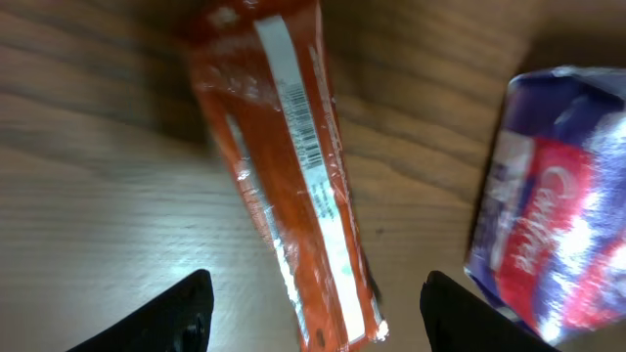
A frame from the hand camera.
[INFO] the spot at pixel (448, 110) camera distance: 0.16 m
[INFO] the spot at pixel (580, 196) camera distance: 0.13 m
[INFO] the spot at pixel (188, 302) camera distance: 0.08 m
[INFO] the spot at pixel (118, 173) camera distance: 0.12 m
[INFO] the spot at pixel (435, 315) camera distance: 0.09 m
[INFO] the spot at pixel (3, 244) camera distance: 0.11 m
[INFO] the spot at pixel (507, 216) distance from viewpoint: 0.16 m
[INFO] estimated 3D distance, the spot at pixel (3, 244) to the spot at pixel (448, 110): 0.19 m
